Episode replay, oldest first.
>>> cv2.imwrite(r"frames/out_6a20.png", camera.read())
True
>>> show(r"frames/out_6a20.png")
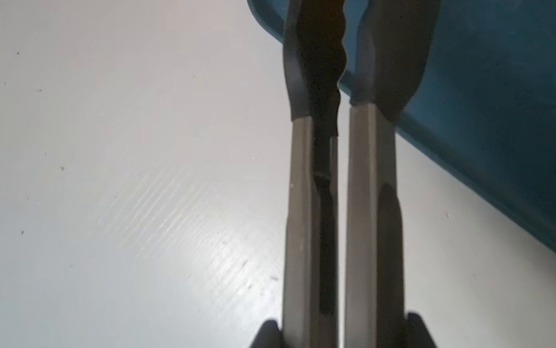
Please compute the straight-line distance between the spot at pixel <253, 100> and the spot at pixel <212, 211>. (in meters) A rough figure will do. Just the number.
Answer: 0.06
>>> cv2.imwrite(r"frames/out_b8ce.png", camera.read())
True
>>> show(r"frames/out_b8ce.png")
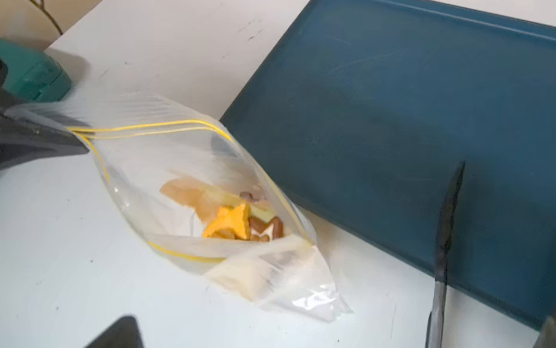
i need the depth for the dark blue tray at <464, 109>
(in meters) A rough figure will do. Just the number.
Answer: 0.36
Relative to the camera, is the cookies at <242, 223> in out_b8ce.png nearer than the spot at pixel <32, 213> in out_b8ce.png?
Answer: Yes.
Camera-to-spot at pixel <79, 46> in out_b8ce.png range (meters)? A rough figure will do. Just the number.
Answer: 0.65
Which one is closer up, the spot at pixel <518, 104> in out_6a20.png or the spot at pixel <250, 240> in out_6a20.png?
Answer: spot at pixel <518, 104> in out_6a20.png
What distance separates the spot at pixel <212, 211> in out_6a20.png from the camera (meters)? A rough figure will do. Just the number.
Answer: 0.23
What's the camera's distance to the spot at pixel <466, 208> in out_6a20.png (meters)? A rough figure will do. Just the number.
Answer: 0.18
